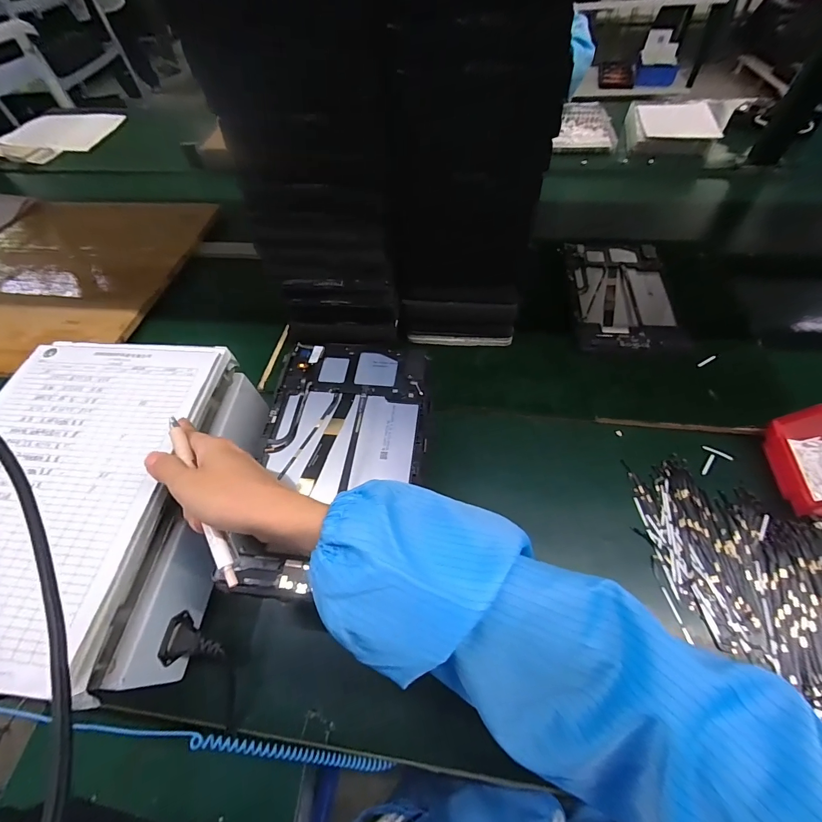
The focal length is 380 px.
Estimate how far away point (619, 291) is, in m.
0.580
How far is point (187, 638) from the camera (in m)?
0.324
